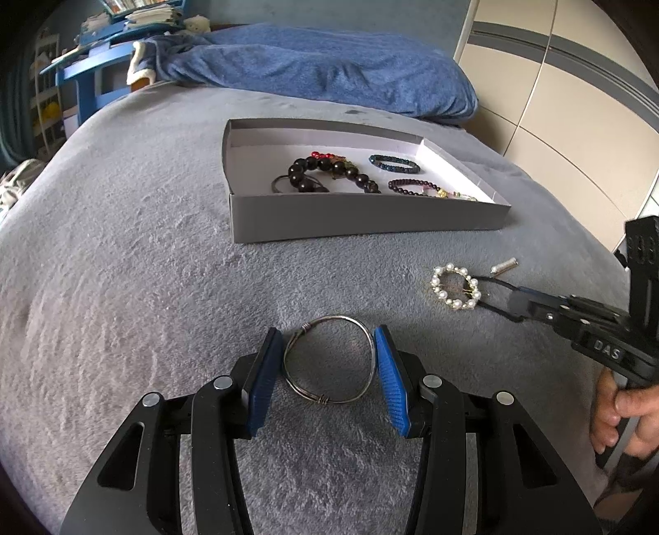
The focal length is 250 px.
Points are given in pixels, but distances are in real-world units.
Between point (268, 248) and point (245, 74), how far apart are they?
0.851 meters

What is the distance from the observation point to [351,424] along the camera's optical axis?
0.094 metres

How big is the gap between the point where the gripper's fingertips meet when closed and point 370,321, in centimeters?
2.4

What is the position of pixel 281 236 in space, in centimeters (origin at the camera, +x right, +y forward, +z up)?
(-3.1, 15.8, 2.2)

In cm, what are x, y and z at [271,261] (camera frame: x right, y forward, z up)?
(-3.5, 15.1, 0.7)

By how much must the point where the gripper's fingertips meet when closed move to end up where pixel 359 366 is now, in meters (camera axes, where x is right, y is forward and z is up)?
(0.015, -0.016, -0.010)

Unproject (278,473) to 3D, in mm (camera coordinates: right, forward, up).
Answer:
(-20, 74, -78)

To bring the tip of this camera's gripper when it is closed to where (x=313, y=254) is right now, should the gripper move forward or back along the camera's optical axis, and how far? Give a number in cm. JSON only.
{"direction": "forward", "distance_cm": 3.1}

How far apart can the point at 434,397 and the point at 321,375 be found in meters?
0.056

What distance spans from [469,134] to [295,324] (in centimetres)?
112.1

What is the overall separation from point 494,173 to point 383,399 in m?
0.598

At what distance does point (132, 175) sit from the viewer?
0.626 ft

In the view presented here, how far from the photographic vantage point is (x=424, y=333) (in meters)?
0.136

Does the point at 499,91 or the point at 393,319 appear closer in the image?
the point at 393,319

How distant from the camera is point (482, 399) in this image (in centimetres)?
6.7

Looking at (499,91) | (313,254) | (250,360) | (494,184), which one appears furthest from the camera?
(499,91)

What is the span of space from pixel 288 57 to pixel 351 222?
87.8 cm

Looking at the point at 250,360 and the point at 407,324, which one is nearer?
the point at 250,360

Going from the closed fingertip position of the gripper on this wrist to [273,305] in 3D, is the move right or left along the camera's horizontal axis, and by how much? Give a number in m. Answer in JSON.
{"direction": "left", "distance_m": 0.029}

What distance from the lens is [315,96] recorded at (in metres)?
0.727

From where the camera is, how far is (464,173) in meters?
0.290

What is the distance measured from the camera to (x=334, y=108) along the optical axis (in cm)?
52.4

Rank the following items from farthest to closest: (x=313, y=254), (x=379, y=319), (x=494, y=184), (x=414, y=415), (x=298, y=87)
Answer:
(x=298, y=87), (x=494, y=184), (x=313, y=254), (x=379, y=319), (x=414, y=415)

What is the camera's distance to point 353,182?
0.245 m

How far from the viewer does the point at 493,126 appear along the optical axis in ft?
3.909

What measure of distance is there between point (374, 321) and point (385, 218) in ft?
0.260

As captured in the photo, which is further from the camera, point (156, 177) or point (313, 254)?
point (156, 177)
